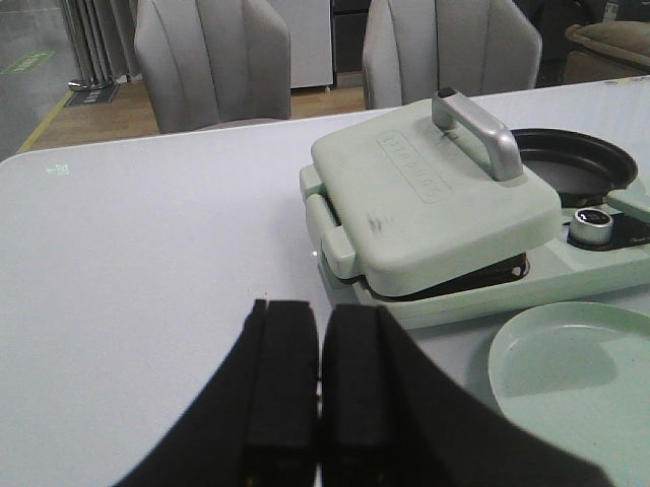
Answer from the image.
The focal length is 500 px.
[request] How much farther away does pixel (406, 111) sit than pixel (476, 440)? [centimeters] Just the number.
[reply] 49.5
